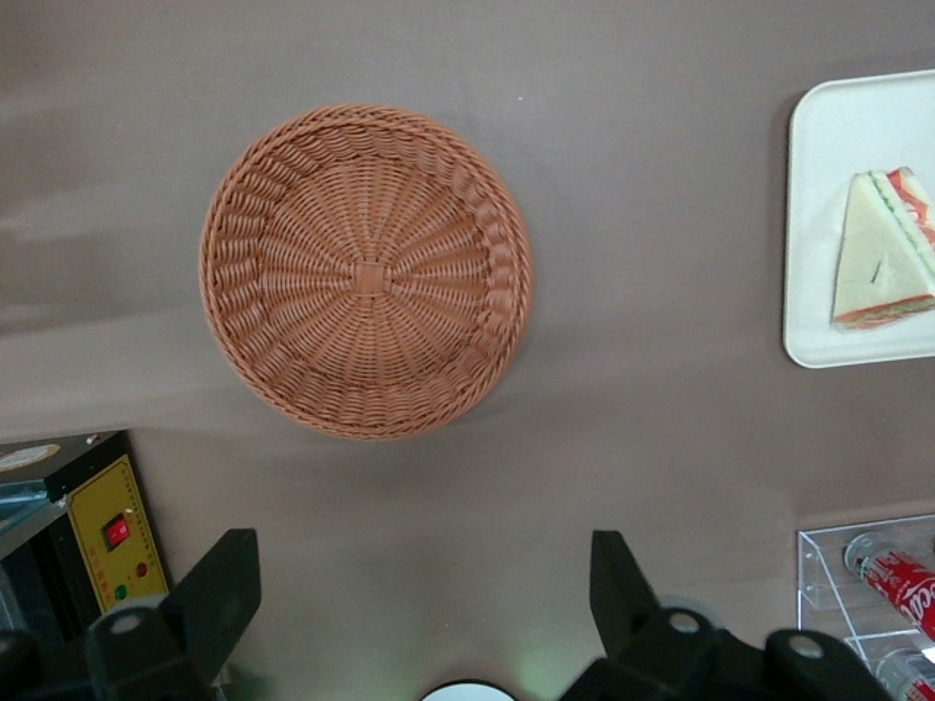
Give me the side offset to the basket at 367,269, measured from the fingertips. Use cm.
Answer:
left by 8.5 centimeters
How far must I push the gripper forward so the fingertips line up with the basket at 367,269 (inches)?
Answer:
around 15.5 inches
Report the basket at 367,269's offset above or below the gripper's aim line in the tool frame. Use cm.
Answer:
up by 7.3 centimeters
